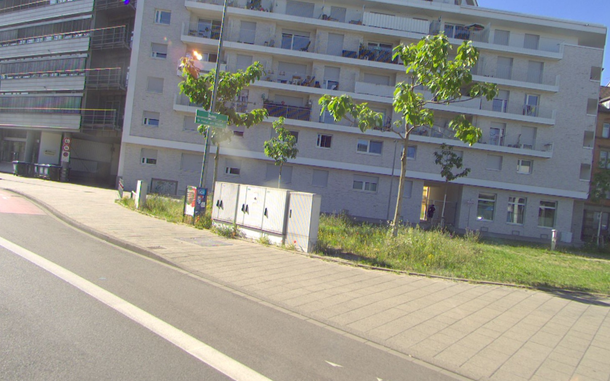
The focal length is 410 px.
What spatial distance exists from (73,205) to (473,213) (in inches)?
1197

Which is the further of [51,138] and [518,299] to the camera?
[51,138]

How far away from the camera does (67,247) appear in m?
8.30

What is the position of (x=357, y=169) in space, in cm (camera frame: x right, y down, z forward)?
(447, -167, 3494)

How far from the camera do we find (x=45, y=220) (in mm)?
12391

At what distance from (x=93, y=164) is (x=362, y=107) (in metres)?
40.1

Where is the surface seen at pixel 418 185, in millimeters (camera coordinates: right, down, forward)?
(9876, -388, 35546)

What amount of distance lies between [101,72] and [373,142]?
82.6 feet

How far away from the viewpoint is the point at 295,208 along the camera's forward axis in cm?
1016

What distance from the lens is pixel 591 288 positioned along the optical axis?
8.98 meters

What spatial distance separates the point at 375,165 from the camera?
35.1 meters

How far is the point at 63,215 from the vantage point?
519 inches

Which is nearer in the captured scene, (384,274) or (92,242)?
(384,274)

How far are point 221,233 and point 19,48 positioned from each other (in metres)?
42.0

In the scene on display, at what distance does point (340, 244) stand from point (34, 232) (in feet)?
25.1

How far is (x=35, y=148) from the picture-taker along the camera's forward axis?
1631 inches

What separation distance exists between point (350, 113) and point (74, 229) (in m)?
7.75

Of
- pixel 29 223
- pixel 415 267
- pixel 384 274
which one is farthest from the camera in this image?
pixel 29 223

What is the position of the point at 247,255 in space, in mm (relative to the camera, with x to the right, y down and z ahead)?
(-1242, 1351, 9012)

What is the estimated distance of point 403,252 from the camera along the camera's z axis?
10.0 metres

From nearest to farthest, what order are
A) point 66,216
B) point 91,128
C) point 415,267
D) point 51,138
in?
1. point 415,267
2. point 66,216
3. point 91,128
4. point 51,138

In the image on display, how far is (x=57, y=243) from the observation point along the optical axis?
8.67 meters

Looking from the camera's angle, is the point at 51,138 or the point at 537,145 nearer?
the point at 537,145
